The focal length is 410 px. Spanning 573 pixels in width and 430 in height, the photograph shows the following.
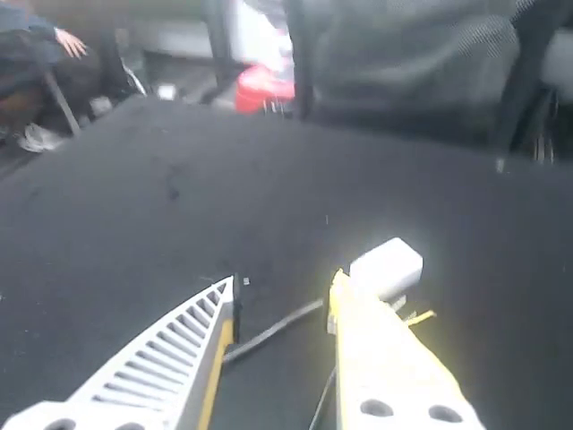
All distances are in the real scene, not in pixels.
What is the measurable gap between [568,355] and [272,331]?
0.185 metres

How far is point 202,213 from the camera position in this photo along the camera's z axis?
364 mm

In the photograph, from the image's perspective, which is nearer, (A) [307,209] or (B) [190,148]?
(A) [307,209]

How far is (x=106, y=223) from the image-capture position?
0.365m

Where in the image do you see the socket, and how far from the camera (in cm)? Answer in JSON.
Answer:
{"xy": [385, 266], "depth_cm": 28.6}

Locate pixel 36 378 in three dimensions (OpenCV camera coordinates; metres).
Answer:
(-0.154, 0.108, 0.261)

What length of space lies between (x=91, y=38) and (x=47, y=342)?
1460 mm

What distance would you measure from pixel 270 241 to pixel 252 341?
0.091m

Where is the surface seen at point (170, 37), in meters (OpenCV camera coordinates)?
(-0.546, -0.893, 2.117)

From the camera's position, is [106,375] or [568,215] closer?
[106,375]

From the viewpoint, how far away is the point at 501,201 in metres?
0.356

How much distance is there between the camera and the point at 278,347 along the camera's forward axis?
265 mm

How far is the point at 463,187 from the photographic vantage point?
0.372 meters

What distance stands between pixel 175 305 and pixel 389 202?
0.662 feet

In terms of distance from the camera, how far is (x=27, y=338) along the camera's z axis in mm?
284

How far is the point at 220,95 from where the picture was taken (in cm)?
190.3

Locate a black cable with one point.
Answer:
[269, 330]

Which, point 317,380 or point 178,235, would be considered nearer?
point 317,380

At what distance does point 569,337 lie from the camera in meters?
0.260
